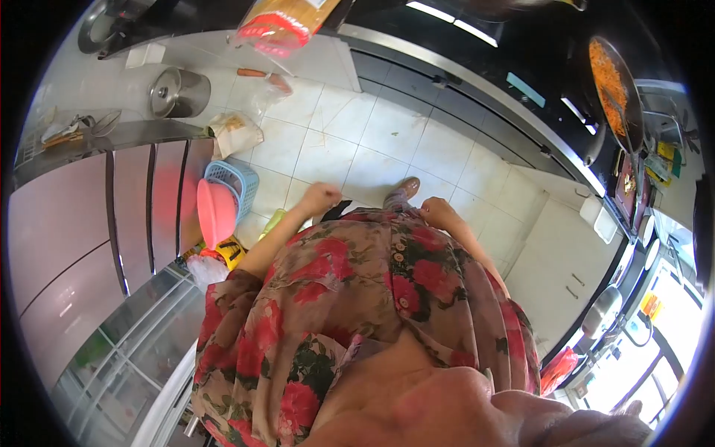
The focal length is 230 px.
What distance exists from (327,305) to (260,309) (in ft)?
0.226

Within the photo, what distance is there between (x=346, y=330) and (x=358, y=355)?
0.087ft

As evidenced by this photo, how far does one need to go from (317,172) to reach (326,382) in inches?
47.58

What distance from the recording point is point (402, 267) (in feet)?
0.911

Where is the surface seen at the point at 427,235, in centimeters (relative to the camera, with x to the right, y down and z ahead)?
(9.8, 0.4, 33.0)

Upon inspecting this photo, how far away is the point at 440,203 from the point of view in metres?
0.497

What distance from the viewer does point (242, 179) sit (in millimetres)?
1032

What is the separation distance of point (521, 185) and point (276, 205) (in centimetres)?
152.1

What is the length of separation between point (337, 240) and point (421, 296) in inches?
4.97

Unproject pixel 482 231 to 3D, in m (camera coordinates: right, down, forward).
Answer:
(0.738, -0.004, 1.251)

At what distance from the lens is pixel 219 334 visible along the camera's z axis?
0.621 feet

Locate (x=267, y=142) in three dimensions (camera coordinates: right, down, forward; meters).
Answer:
(-0.534, -0.514, 1.165)

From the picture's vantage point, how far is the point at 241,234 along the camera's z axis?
54.63 inches

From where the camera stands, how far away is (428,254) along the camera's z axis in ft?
0.994

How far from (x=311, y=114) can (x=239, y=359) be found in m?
1.228

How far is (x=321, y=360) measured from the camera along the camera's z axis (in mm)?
154

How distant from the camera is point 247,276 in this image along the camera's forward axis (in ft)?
1.125

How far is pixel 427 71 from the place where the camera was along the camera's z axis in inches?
17.80
